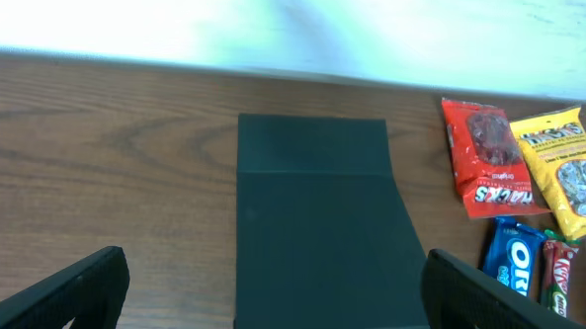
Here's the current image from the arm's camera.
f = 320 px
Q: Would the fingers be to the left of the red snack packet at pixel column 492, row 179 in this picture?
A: yes
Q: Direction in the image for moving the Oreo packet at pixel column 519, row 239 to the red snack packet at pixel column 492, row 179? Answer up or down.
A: up
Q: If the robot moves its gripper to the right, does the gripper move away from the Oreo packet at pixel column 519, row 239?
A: no
